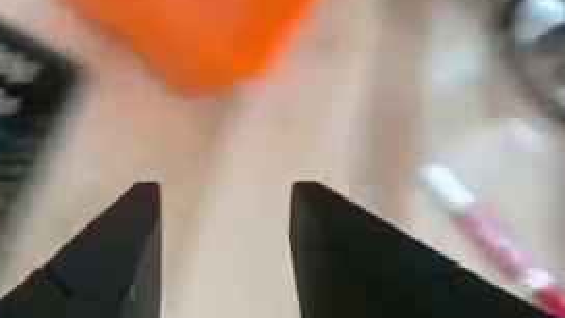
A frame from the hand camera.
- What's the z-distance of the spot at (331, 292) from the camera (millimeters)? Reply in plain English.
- From the lens, the spot at (331, 292) is about 92 millimeters away.
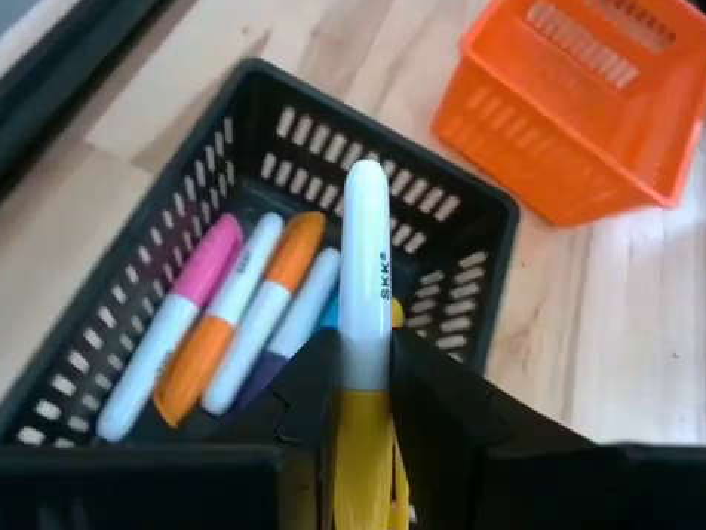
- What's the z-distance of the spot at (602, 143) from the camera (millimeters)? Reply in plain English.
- From the lens, the spot at (602, 143) is about 290 millimeters away.
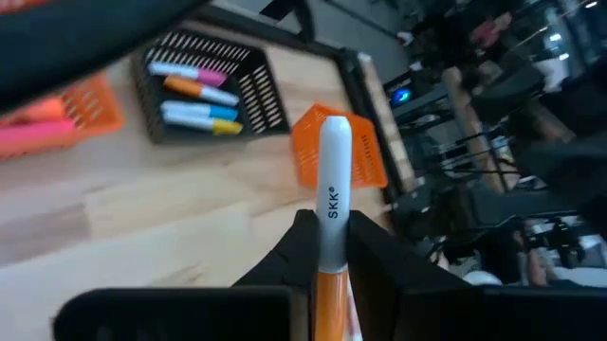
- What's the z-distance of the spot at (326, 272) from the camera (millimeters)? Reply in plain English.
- From the lens, the spot at (326, 272) is about 99 millimeters away.
